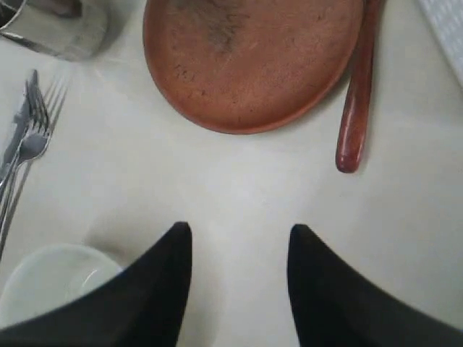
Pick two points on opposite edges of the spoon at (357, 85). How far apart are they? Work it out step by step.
Actual span ≈ 1.4 cm
Edges: (349, 84), (372, 87)
Span in pixels = √((372 - 349)² + (87 - 84)²) = 23 px
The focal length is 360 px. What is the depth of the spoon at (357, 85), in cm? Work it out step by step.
Depth = focal length · actual span / span in pixels = 360 · 1.4 / 23 = 21.9 cm
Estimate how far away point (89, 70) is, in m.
0.29
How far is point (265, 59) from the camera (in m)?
0.24
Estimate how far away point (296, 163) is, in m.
0.24
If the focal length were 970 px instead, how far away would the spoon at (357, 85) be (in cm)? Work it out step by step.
Depth = focal length · actual span / span in pixels = 970 · 1.4 / 23 = 59.0 cm
